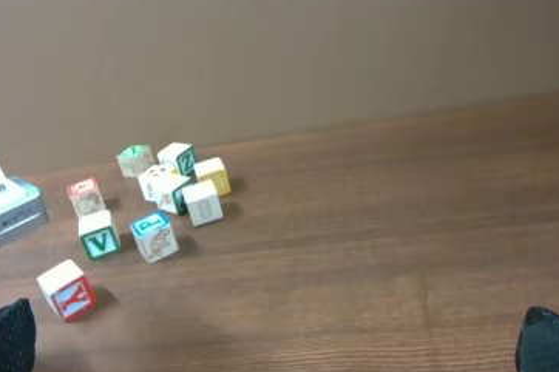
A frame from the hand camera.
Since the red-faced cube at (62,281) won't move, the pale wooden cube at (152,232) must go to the left in the image to meet it.
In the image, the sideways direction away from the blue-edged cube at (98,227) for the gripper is right.
